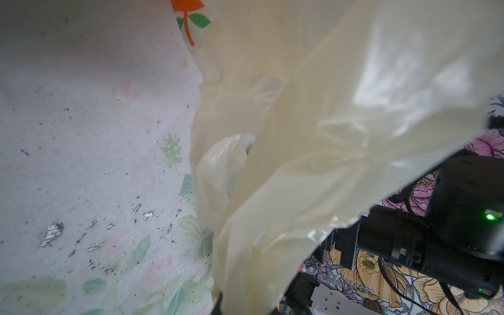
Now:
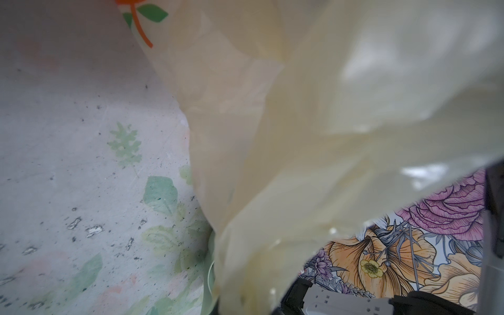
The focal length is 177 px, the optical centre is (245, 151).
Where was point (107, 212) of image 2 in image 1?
[157, 201]
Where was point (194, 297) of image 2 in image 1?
[212, 283]
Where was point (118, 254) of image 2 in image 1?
[161, 236]
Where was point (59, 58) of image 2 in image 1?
[139, 90]
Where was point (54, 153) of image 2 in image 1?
[130, 155]
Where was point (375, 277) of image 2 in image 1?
[372, 273]
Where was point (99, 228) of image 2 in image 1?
[151, 214]
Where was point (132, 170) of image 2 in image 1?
[175, 169]
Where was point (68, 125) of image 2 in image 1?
[140, 135]
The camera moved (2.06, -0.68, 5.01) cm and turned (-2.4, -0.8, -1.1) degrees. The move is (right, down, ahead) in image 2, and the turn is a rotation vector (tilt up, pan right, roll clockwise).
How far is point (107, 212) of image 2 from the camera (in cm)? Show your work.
In image 1: (157, 201)
Lens distortion: small
With the camera's turn undone = (157, 201) rotated by (2.4, 0.8, 1.1) degrees = (160, 191)
Parallax in x = 160 - 107 = 53 px
Pixels from centre = 160 - 245 = -85 px
Depth = (focal length * move right - pixels from centre * move ahead) / parallax = (177 * 2.06 - (-85) * 5.01) / 53 = (364.62 - (-425.85)) / 53 = 790.47 / 53 = 14.9 cm
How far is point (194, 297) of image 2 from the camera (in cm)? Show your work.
In image 1: (212, 283)
Lens distortion: small, but non-square pixels can throw off triangulation
Depth: about 27.9 cm
